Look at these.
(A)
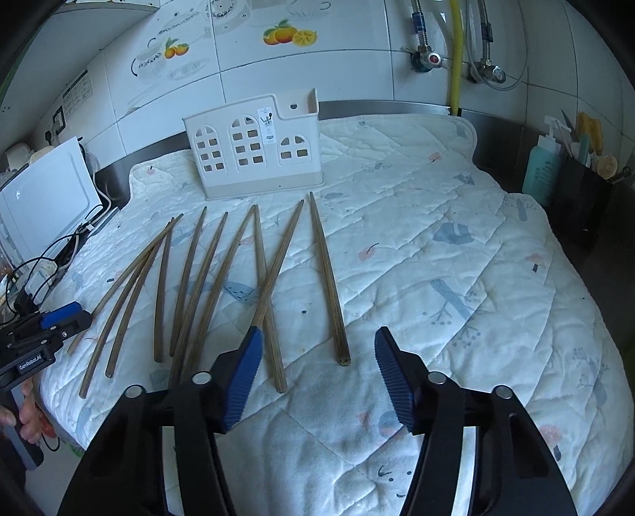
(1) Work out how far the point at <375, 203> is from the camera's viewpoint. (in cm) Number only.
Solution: 28.1
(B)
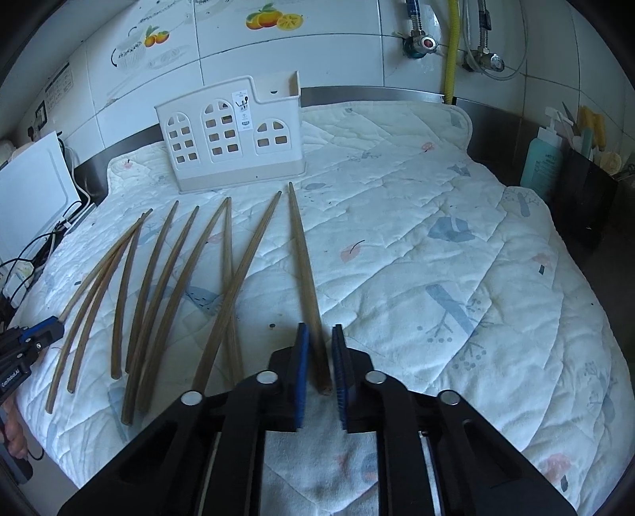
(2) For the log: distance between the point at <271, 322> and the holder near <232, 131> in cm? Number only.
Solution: 23.9
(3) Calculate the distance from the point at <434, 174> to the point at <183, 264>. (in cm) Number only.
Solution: 31.7
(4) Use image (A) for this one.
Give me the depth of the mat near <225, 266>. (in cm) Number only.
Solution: 21.8
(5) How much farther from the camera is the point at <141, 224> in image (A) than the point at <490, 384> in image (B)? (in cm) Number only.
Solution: 23.8
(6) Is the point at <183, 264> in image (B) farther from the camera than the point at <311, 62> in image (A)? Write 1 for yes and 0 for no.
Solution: 0
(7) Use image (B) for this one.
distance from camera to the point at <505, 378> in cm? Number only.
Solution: 9.4
